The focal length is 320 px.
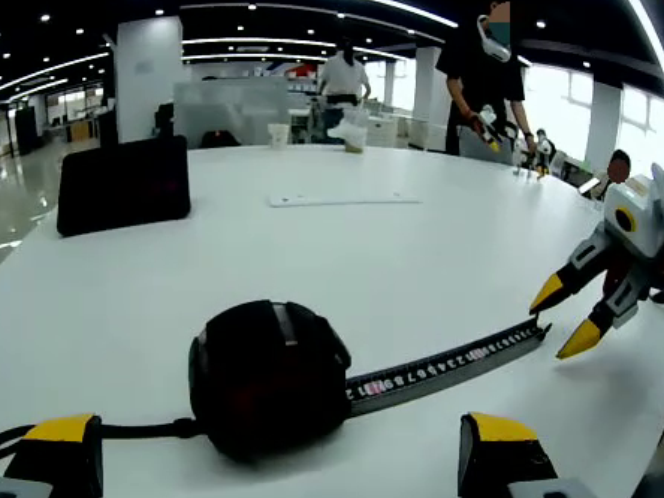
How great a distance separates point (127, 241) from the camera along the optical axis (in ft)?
1.23

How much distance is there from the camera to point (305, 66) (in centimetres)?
531.1

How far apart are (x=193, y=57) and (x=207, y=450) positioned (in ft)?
20.96

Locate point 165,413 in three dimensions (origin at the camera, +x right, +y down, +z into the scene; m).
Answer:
(-0.111, 0.111, 0.170)

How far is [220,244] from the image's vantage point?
15.29 inches

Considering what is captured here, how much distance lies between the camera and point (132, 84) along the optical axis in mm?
3555

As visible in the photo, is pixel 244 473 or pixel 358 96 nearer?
pixel 244 473

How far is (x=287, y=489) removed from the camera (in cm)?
14.1

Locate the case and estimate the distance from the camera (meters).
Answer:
(269, 377), 0.130 meters

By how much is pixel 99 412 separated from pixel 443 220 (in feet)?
1.85

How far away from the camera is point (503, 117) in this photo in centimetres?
145.6

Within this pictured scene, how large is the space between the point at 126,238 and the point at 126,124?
15.580 ft

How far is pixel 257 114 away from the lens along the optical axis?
3.609ft

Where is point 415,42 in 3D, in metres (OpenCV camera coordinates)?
(1.833, -4.241, 5.342)

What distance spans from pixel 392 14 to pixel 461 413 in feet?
18.39

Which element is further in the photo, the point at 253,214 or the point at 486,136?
the point at 486,136

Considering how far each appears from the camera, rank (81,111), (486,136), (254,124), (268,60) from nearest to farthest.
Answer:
(254,124) < (486,136) < (81,111) < (268,60)

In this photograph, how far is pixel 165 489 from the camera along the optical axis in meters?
0.12
